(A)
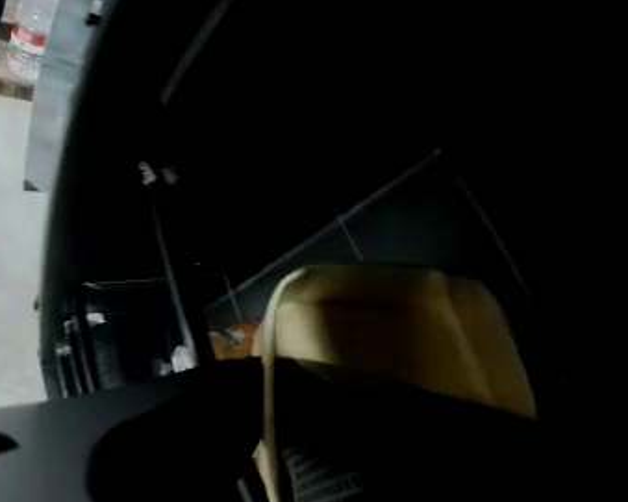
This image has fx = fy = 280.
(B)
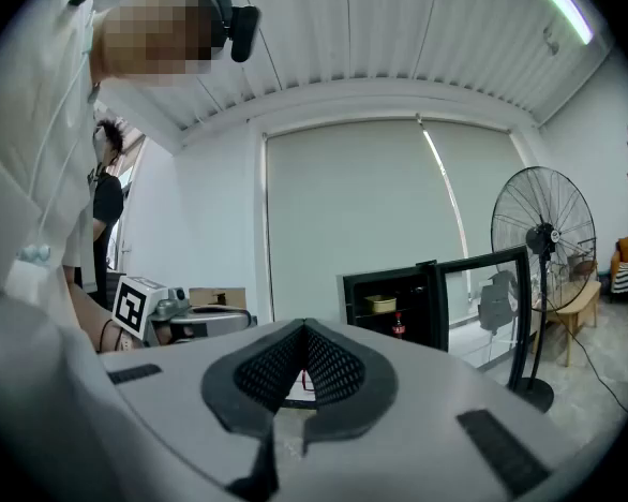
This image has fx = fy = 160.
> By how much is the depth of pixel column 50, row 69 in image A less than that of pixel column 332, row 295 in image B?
88.2 cm
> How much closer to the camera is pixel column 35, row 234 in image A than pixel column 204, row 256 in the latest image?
59.1 cm
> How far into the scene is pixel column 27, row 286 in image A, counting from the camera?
about 60.6 cm
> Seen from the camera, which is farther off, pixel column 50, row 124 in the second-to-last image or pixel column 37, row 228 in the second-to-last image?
pixel column 37, row 228 in the second-to-last image
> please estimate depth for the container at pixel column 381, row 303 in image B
about 66.0 cm
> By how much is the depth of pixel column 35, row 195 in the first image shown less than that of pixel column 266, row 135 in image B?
85.9 cm
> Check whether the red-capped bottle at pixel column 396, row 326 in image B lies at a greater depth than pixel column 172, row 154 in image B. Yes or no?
no
